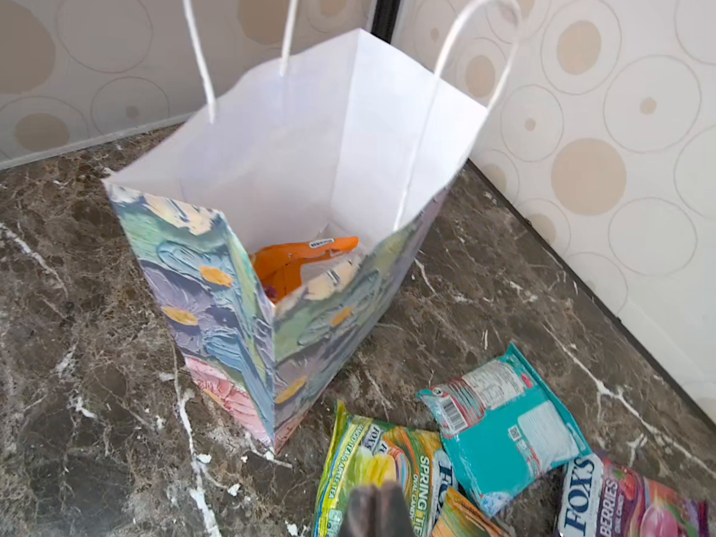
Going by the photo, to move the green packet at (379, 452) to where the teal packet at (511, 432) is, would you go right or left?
Right.
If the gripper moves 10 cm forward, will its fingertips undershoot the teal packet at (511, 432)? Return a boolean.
True
